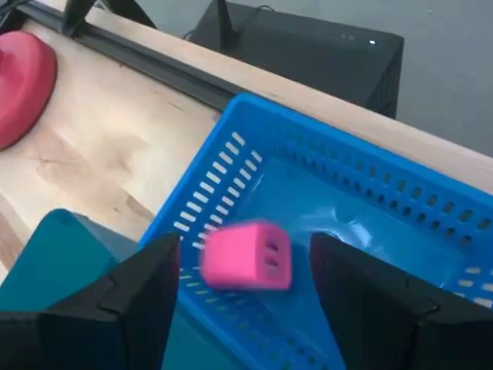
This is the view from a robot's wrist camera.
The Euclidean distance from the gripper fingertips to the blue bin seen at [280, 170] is five inches.
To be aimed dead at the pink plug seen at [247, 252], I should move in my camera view down.
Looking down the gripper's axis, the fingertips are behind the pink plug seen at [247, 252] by two inches.
